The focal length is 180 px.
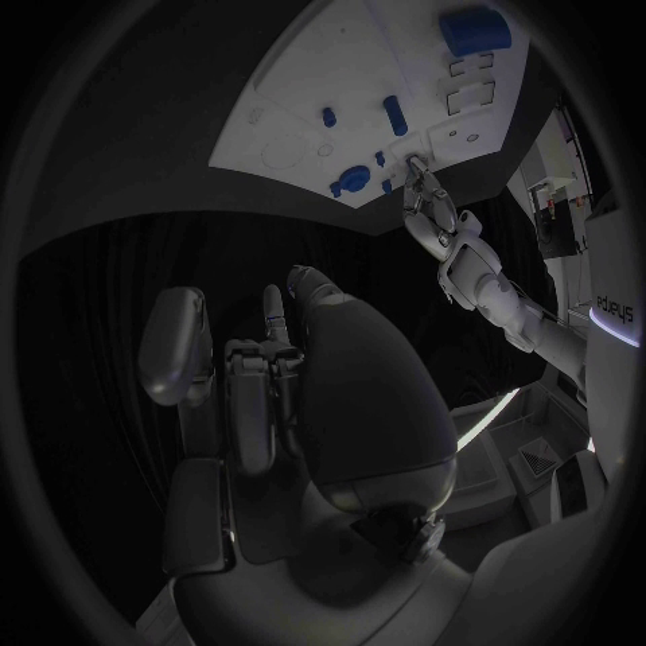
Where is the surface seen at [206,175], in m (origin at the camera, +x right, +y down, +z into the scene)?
(-0.160, -0.168, 0.194)

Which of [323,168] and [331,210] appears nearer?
[323,168]

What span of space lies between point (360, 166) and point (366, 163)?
13mm

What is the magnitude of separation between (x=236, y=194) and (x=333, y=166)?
0.172 metres

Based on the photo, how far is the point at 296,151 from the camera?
21.0cm

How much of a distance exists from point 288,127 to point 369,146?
0.443ft

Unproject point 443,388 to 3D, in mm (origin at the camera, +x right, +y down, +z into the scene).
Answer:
(850, 358, 1033)

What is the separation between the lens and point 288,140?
18.6cm

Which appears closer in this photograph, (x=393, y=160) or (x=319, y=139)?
(x=319, y=139)

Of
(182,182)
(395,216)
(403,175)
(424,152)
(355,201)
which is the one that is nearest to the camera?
(182,182)

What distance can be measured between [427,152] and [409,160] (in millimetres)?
41

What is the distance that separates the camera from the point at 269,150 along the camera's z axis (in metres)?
0.193

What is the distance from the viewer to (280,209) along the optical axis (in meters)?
0.375

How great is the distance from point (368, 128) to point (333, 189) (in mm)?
144

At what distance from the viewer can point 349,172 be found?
28.0 cm

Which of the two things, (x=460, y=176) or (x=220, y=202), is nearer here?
(x=220, y=202)

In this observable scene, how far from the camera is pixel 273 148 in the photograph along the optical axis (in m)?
0.192

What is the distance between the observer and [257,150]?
185 mm

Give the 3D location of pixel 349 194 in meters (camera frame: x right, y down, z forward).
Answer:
(0.070, -0.240, 0.377)

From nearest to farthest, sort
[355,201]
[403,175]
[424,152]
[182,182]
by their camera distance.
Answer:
[182,182] → [424,152] → [403,175] → [355,201]

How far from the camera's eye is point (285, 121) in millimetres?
156

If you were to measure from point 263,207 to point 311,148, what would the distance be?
168 mm

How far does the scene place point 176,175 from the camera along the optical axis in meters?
0.165
